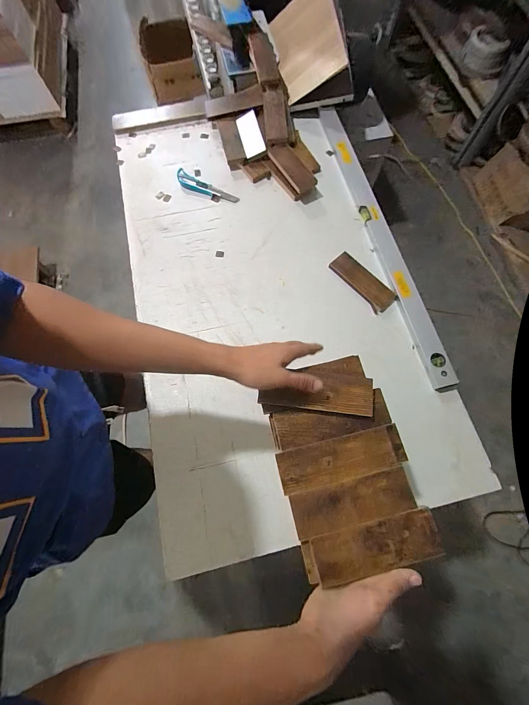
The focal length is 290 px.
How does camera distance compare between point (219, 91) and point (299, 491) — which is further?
point (219, 91)

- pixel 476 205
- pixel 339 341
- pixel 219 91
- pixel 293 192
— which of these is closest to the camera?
pixel 339 341

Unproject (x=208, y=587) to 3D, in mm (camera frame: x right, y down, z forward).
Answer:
(-245, 1035, 1269)

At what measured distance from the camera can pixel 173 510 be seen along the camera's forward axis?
0.595m

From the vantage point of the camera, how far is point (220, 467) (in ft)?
2.041

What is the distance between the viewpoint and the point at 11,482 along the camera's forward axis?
1.127 feet

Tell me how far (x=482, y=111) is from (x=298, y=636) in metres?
2.666

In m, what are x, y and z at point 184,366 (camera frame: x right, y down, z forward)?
(-0.108, 0.018, 0.390)

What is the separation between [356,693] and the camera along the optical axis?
1034mm

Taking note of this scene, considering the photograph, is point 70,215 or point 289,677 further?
point 70,215

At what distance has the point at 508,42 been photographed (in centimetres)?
158.4

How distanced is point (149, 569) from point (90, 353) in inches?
55.66

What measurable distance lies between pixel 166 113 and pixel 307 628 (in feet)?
4.195

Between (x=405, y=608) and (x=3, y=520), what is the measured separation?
1621mm

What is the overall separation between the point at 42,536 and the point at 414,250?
7.277 feet

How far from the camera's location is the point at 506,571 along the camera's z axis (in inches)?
46.54

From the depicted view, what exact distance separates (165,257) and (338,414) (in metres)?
0.618

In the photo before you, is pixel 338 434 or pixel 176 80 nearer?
pixel 338 434

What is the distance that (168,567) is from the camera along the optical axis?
22.06 inches

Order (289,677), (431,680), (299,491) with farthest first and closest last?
(431,680)
(299,491)
(289,677)

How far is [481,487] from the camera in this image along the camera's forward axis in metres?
0.576

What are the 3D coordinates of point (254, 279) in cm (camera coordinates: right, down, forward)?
(-2.6, -19.3, 76.1)

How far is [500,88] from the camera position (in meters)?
1.665
